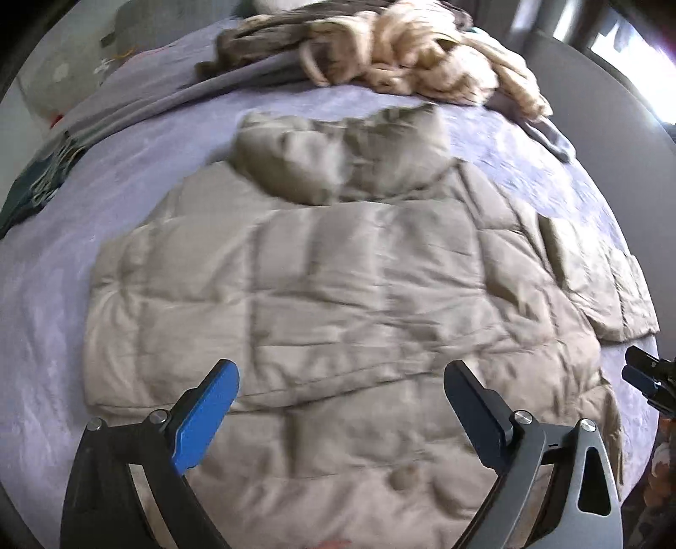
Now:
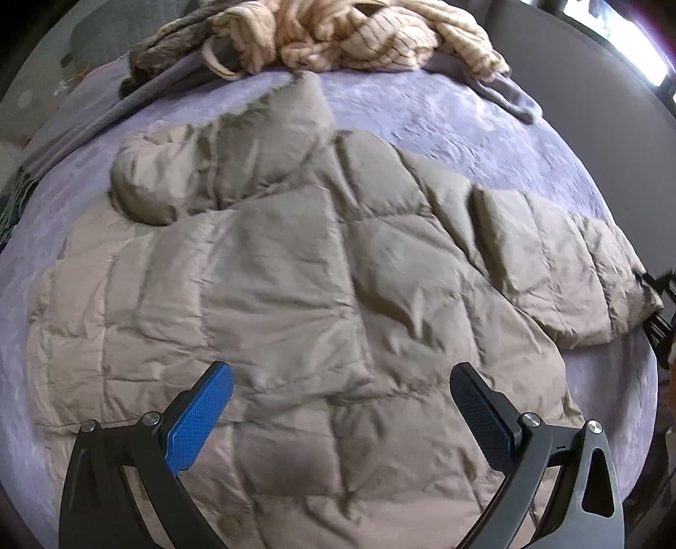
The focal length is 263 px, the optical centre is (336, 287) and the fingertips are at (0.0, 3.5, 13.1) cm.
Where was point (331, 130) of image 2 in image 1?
[450, 156]
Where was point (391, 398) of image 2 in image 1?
[514, 352]
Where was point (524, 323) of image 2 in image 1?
[576, 312]
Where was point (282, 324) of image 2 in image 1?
[445, 296]
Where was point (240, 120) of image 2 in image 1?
[387, 131]
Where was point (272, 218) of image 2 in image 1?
[432, 217]
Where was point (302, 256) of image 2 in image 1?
[456, 249]
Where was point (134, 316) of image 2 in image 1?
[307, 281]
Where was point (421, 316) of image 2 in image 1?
[523, 299]
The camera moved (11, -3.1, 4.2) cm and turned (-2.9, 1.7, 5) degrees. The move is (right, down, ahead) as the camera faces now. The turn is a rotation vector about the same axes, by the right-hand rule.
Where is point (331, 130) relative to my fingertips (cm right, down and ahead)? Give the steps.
Match in image 1: (450, 156)
Lens distortion: too large to triangulate
Depth ~ 18.9 cm
Right of the camera ~ -0.5 cm
Down from the camera ~ -13.0 cm
Offset = (right, down, depth) - fingertips = (-0.5, -13.0, 18.9) - (0.0, 3.5, 13.1) = (-0.5, -16.5, 5.8) cm
Between the fingers? no
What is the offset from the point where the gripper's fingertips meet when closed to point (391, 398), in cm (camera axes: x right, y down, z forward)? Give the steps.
Match in image 1: (514, 352)
Lens distortion: too large to triangulate
Depth ~ 13.6 cm
Right of the camera ~ 3.1 cm
Down from the camera ~ 6.2 cm
Offset = (right, down, depth) - fingertips = (3.1, 6.2, 13.6) - (0.0, 3.5, 13.1) = (3.1, 2.7, 0.5) cm
Between the fingers? no
